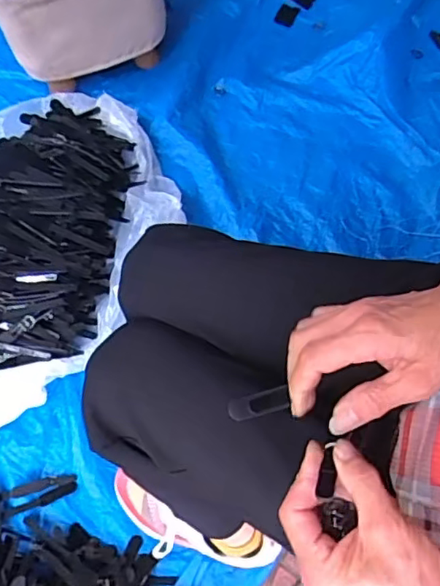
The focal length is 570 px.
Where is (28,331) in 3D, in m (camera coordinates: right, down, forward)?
(-0.272, 0.054, 0.835)

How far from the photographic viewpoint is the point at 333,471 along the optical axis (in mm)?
335

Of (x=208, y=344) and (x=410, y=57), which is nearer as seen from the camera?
(x=208, y=344)

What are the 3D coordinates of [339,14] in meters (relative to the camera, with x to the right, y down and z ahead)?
(0.233, -0.544, 1.080)

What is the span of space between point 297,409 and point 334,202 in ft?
2.169

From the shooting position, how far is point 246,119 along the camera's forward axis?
1014mm

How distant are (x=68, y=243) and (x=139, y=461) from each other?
0.439 m

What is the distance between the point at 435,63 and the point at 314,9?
0.262 m

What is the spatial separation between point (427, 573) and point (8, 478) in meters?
0.678

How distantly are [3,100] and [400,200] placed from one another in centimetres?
72.4

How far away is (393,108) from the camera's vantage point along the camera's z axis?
997 millimetres

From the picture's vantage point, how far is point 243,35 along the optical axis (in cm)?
109.1

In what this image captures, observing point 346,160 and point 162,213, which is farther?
point 346,160

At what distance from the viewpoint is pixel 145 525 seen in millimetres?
793

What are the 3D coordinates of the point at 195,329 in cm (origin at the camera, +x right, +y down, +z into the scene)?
(-2.1, 3.0, 48.8)

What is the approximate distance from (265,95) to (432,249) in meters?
0.412

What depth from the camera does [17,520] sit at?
820 millimetres

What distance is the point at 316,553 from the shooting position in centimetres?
31.0

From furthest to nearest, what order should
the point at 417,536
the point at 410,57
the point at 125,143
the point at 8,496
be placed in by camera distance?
the point at 410,57
the point at 125,143
the point at 8,496
the point at 417,536

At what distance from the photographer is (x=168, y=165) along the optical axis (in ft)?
3.153

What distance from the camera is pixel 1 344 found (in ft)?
2.728

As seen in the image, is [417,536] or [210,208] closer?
[417,536]

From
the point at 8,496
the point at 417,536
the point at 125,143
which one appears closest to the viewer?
the point at 417,536
